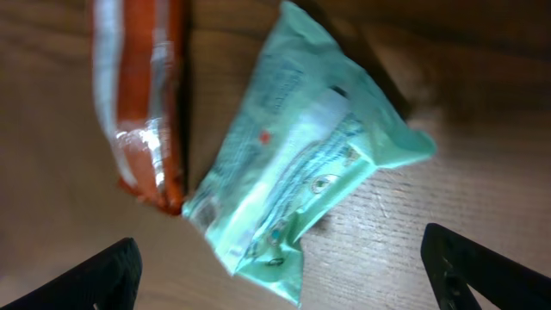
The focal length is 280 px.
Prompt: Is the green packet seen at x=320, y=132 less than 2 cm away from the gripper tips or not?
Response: Nope

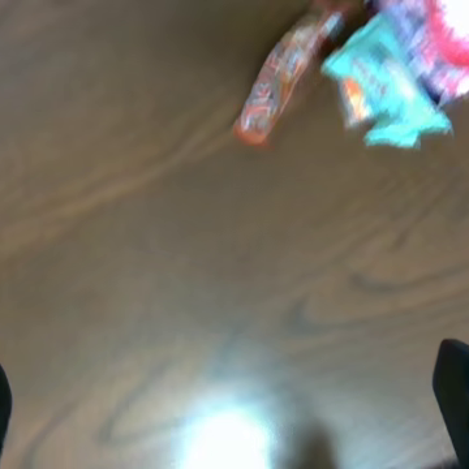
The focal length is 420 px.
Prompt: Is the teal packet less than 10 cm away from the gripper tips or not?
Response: Nope

